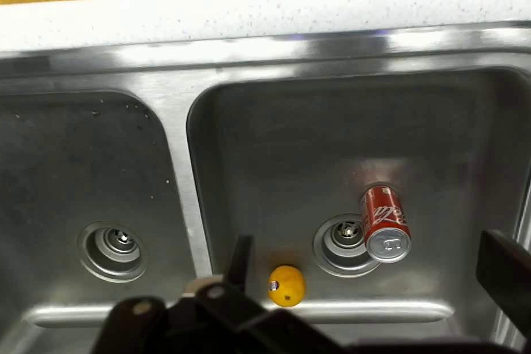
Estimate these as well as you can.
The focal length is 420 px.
- Would the centre of the photo get closer to the drain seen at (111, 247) if the drain were nudged slightly rightward?
- Yes.
- If the drain must leave the photo by the nearest side, which way does it travel, right or left?
- Left.
